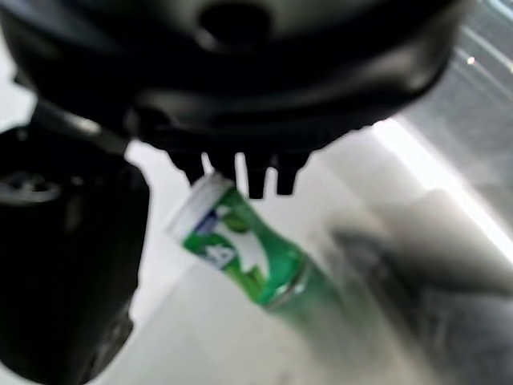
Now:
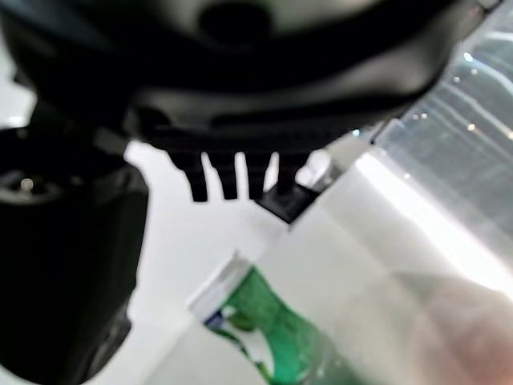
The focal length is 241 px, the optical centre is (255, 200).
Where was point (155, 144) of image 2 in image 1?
on the gripper
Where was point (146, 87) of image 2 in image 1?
on the gripper
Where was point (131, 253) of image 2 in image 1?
on the gripper
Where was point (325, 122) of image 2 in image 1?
on the gripper
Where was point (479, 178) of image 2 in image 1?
out of view
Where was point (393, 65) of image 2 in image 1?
on the gripper
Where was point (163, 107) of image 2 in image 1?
on the gripper
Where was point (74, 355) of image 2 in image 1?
on the gripper
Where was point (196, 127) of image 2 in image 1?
on the gripper
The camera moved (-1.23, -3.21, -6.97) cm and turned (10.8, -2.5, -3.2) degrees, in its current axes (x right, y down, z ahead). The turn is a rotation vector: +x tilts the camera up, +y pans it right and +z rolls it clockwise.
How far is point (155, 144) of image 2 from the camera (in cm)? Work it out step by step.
In image 1: it moves with the camera, so can't triangulate
Depth ≈ 6.7 cm
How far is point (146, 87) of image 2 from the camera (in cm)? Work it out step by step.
In image 1: it moves with the camera, so can't triangulate
Depth ≈ 4.9 cm
